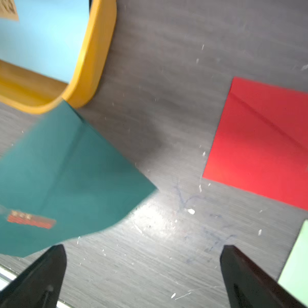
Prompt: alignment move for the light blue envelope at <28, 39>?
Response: left: 13.6 cm / up: 10.9 cm

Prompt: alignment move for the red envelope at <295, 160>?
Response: right: 15.6 cm / up: 0.1 cm

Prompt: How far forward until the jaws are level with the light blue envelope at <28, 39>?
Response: 16.2 cm

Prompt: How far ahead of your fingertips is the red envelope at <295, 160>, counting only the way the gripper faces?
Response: 10.2 cm

